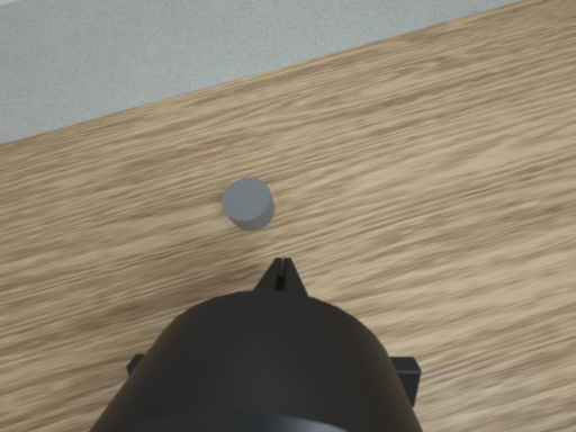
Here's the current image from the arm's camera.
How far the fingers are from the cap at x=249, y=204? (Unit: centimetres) Looks like 9.1 centimetres.
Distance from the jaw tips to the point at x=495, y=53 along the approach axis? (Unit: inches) 9.8 inches more.
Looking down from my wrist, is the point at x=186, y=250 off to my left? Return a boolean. True
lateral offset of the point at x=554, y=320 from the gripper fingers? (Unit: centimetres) I'd say 22.2 centimetres right.
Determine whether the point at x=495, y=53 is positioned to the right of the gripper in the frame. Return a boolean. True
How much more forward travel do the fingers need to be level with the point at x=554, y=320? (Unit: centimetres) About 1.9 centimetres along the axis.
